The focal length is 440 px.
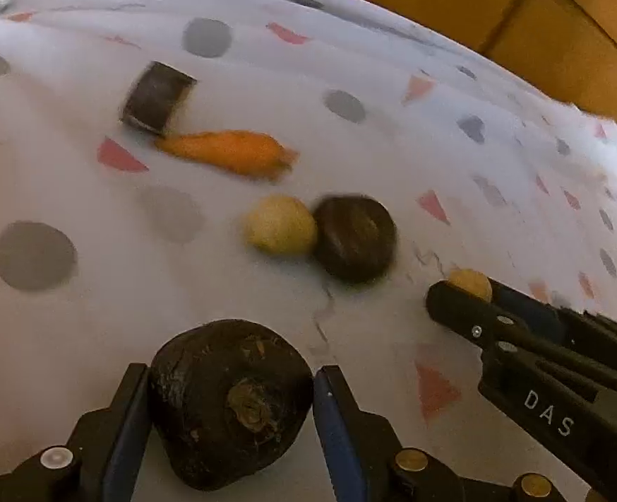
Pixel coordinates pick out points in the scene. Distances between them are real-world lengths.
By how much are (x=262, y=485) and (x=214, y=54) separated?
23.8cm

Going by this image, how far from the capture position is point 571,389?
0.11 meters

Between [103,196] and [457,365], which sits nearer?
[103,196]

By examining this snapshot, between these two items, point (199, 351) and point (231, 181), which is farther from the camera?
point (231, 181)

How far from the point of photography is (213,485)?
10.5 cm

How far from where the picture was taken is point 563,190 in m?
0.39

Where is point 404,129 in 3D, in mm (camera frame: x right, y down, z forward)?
(71, -86, 298)

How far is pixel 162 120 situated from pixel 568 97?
0.63m

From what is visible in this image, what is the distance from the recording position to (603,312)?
295 mm

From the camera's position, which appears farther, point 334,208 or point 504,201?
point 504,201

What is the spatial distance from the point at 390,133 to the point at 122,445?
25.7 cm

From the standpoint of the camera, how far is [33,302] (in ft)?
0.39

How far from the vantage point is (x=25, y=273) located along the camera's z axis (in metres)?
0.12

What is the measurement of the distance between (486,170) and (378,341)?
214 mm

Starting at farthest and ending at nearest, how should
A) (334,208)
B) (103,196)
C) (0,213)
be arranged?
(334,208), (103,196), (0,213)

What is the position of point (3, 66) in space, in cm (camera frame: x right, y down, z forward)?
(-14.8, -9.6, 16.4)

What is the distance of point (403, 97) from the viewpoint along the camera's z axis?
0.31 meters

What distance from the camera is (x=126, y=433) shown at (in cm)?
8.1

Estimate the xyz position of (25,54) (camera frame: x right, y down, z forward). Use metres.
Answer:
(-0.141, -0.105, 0.173)

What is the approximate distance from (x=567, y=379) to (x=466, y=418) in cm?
6.6

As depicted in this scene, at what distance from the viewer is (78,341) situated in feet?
0.39

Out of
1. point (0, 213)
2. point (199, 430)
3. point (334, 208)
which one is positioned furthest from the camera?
point (334, 208)

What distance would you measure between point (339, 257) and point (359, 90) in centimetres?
16.9
